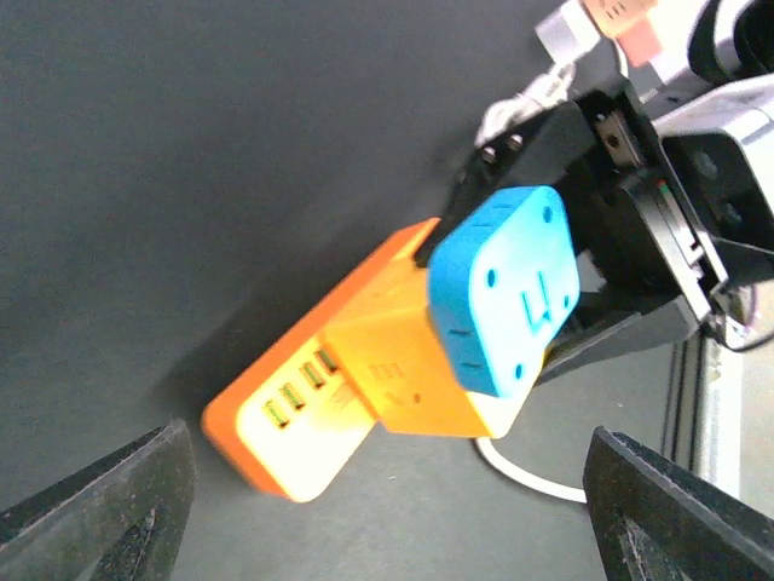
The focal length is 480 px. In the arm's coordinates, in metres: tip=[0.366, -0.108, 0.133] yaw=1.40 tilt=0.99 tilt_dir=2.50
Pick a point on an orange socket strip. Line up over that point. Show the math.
Orange socket strip: at (288, 423)
Where the gripper would land: (231, 470)
Offset right in the image ≈ 0.012 m
Offset up in the image ≈ 0.016 m
Image right, in the arm's axes = (cos(yaw), sin(yaw)) = (cos(1.40), sin(1.40)) = (0.170, 0.985)
Image up, in the arm's axes = (-sin(yaw), cos(yaw)) = (-0.985, 0.170)
Move = offset right × image right + offset up × image up = 0.012 × (0.170, 0.985) + 0.016 × (-0.985, 0.170) = (-0.014, 0.015) m
Target = tip + move = (0.366, -0.108) + (-0.014, 0.015) = (0.352, -0.093) m
Distance to move = √((-0.014)² + 0.015²) = 0.021 m
Lined up before the move (within 0.02 m)? 0.021 ≥ 0.02, so no
